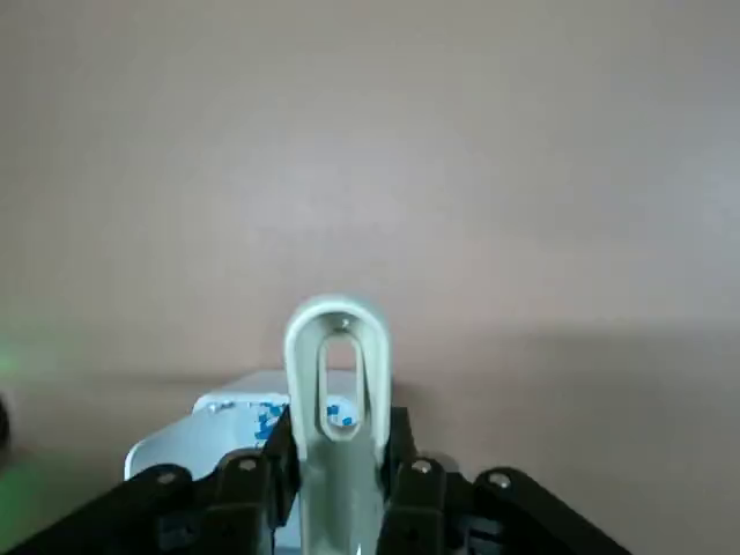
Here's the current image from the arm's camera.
Estimate the distance between the camera and the spot at (x=88, y=279).
53.0 cm.
Estimate the distance between the camera and the handle located at (x=335, y=441).
13.5 cm.
Estimate the distance between the camera and the spot at (x=668, y=503).
43.8 cm.
Estimate the distance between the camera and the spot at (x=111, y=209).
52.2 cm.
Estimate the distance between the camera and the spot at (x=120, y=411).
53.1 cm.
Estimate the distance between the camera and the spot at (x=649, y=112).
42.5 cm.
Distance of the spot at (x=472, y=310) from the lens?
46.1 cm.
What is the true 3D distance from the spot at (x=472, y=310) to the handle located at (x=335, y=441)?
34.6 cm.
